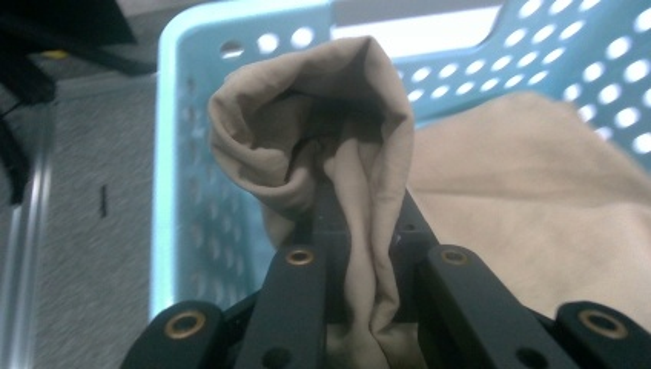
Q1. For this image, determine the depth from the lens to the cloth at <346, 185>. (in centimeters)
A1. ~9.1 cm

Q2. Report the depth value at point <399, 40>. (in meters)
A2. ~0.154 m

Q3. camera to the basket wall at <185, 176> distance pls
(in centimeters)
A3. ~10.5 cm

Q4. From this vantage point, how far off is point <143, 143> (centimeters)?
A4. ~97.9 cm

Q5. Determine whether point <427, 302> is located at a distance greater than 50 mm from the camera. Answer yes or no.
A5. yes

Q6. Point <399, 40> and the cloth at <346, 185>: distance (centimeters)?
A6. ~9.7 cm

